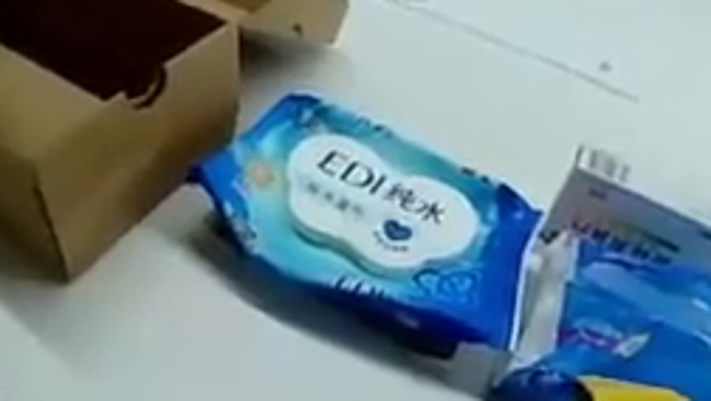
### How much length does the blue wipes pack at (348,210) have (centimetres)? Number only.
17.3

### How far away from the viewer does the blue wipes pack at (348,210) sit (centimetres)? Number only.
30.8

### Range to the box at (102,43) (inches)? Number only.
16.4

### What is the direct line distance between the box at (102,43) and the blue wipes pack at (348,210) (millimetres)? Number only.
223

